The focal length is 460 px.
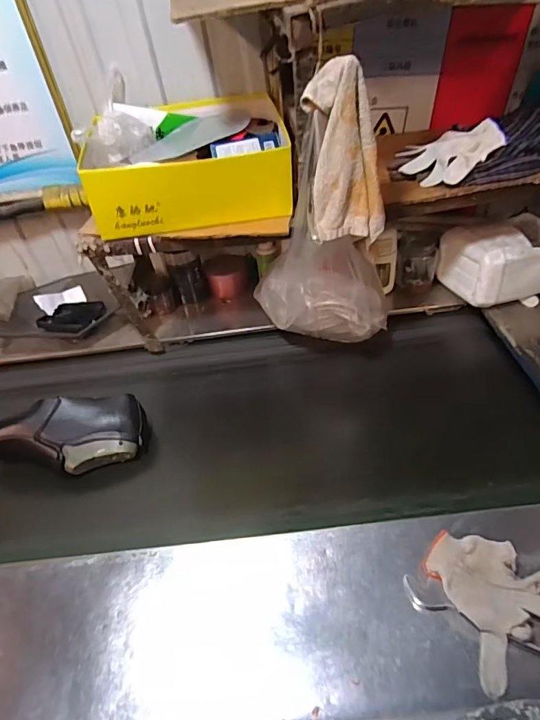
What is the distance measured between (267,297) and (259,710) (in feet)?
2.165

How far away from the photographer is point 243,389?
2.955 ft

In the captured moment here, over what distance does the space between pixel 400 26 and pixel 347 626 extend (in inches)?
38.12

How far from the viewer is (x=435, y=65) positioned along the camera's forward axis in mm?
870

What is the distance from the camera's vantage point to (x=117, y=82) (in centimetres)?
86.6

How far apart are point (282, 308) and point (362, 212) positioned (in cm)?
26.4

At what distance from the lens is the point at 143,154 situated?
0.857 m

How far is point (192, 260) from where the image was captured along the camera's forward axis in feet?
3.496

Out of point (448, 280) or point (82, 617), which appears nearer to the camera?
point (82, 617)

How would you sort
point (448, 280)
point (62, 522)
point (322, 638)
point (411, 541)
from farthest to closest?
1. point (448, 280)
2. point (62, 522)
3. point (411, 541)
4. point (322, 638)

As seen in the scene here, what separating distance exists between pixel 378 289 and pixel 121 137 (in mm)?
542

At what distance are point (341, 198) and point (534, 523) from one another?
1.693ft

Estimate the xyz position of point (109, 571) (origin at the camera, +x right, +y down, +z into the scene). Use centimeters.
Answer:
(-21.1, 27.8, 60.4)

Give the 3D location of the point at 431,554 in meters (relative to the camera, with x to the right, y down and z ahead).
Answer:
(0.204, 0.245, 0.579)

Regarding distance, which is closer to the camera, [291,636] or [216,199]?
[291,636]

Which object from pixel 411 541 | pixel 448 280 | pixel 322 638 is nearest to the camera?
pixel 322 638

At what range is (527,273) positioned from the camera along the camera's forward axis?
0.943m

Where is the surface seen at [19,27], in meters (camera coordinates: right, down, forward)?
(-0.439, -0.584, 0.804)

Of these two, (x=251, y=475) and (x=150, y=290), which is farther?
(x=150, y=290)

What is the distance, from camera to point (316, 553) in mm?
598

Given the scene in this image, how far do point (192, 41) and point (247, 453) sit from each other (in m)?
0.759

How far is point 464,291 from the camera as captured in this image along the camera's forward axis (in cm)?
97.0

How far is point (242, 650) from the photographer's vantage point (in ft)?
1.769
